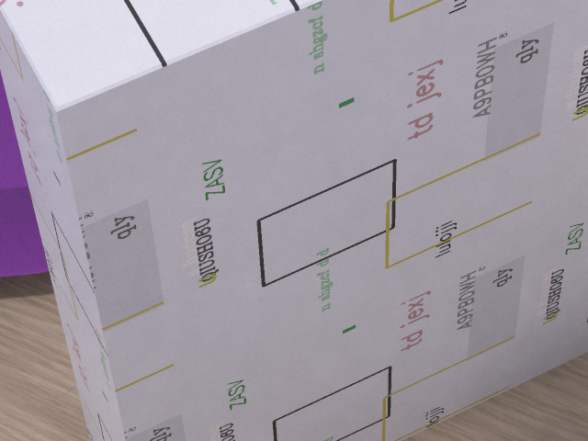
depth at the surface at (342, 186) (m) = 0.668
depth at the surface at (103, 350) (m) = 0.687
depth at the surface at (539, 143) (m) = 0.707
